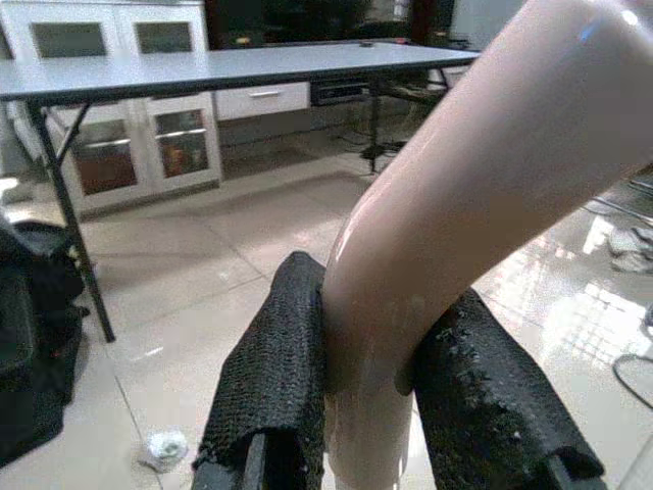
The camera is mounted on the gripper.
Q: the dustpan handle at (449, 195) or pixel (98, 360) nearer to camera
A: The dustpan handle at (449, 195) is closest.
